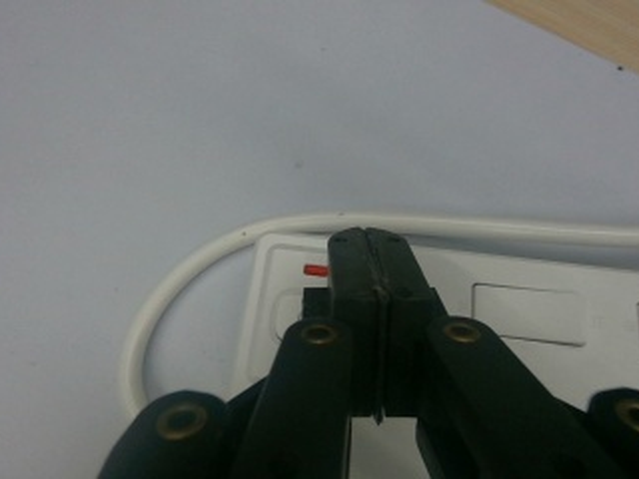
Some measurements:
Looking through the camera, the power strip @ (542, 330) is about 11 cm away.
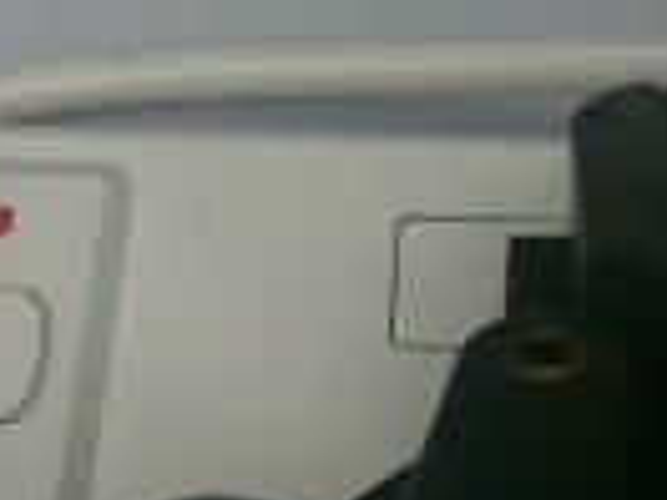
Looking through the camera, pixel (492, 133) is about 14 cm away.
